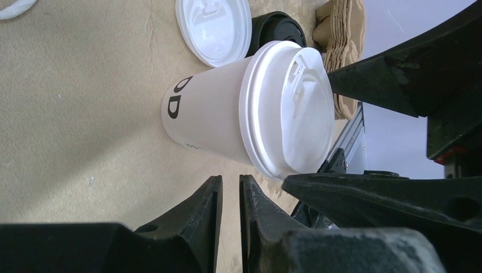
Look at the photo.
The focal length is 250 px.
[INFO] the white-lidded paper cup at (248,112) width (real): 0.071 metres
[INFO] physical length of the white-lidded paper cup at (248,112): 0.133 metres
[INFO] nearer to lens (the white lid at (213,20) / the brown cup carrier at (339,32)): The white lid
[INFO] the white-lidded paper cup at (248,112) depth (from camera): 0.129 metres
